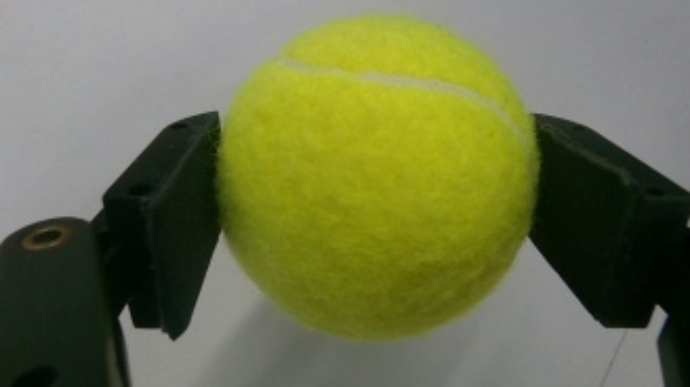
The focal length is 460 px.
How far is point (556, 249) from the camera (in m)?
0.099
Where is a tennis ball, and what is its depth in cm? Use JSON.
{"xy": [377, 163], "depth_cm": 8.1}
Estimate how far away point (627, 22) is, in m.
0.248
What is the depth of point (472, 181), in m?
0.084
